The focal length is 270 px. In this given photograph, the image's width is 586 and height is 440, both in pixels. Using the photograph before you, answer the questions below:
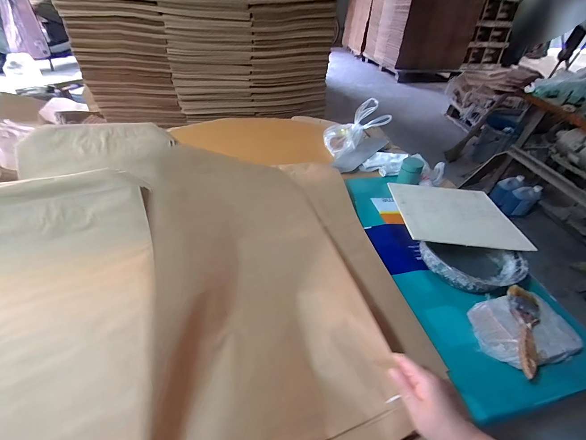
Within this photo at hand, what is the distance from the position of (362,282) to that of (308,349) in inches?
8.52

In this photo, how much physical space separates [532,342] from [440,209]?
33.8 centimetres

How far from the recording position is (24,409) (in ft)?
1.169

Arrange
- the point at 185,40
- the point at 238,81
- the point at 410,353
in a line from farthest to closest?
the point at 238,81
the point at 185,40
the point at 410,353

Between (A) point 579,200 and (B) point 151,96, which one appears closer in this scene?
(B) point 151,96

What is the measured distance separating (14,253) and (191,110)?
3.466ft

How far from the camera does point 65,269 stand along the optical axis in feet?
1.670

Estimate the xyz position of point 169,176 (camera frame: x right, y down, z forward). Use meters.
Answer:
(-0.254, -0.089, 0.560)

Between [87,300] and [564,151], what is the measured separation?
7.632ft

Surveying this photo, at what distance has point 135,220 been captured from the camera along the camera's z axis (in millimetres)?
585

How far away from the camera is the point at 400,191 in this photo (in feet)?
2.450

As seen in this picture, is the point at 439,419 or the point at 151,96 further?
the point at 151,96

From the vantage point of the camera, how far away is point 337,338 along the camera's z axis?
43.5 cm

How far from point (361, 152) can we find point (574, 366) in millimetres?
807

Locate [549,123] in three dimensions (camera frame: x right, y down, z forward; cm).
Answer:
(167.8, -63.3, 178.3)

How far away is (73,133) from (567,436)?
6.652 ft

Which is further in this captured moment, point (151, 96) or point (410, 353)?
point (151, 96)

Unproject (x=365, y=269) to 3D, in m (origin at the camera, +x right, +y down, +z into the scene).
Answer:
(0.163, 0.112, 0.615)

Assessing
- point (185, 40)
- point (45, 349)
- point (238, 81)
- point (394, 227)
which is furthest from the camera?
point (238, 81)

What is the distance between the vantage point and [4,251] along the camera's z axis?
50.4 cm

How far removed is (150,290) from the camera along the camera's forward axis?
15.15 inches

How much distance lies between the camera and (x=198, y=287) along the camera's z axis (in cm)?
42.6

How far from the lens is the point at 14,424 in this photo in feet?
1.127
